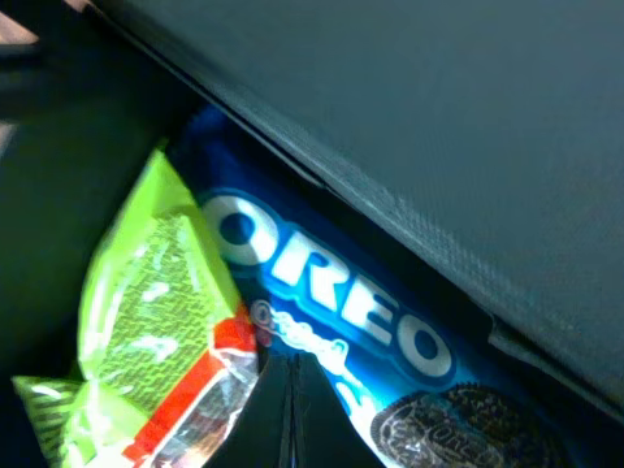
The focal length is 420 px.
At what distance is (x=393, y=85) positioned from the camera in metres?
0.088

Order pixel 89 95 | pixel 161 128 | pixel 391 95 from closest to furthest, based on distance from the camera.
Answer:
pixel 391 95
pixel 89 95
pixel 161 128

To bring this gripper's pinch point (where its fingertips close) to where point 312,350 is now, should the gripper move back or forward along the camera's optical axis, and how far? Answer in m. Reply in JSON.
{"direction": "forward", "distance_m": 0.024}

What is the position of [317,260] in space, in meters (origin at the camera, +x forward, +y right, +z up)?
(0.125, 0.002, -0.008)

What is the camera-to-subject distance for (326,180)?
0.268 feet

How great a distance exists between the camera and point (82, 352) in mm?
148

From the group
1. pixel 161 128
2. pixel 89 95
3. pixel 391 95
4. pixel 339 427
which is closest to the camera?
pixel 339 427

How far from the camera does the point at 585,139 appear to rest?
0.086 m

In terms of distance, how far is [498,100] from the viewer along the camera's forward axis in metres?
0.088

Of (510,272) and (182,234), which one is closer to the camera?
(510,272)

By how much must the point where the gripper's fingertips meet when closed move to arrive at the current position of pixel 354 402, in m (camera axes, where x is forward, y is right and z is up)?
(0.020, 0.017, -0.011)

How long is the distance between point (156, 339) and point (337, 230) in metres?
0.068

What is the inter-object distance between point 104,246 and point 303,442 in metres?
0.118

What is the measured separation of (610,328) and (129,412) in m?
0.136

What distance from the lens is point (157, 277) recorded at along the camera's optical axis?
0.130 metres

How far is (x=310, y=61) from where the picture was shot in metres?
0.090

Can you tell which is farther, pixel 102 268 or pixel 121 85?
pixel 102 268

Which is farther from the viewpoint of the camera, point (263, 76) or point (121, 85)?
point (121, 85)

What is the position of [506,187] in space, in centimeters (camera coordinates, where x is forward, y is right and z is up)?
(8.0, 3.6, 0.9)

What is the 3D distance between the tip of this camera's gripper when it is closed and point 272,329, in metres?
0.030

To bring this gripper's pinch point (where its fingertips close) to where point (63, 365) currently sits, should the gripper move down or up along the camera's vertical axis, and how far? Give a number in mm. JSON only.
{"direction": "down", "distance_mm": 25}

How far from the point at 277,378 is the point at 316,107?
2.13 inches

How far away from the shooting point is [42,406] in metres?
0.158

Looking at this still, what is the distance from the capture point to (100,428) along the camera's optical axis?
14.0 cm

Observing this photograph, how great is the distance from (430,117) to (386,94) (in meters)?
0.010

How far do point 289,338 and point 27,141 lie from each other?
0.291ft

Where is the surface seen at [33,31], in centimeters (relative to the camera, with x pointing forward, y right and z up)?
(8.8, -6.1, 4.4)
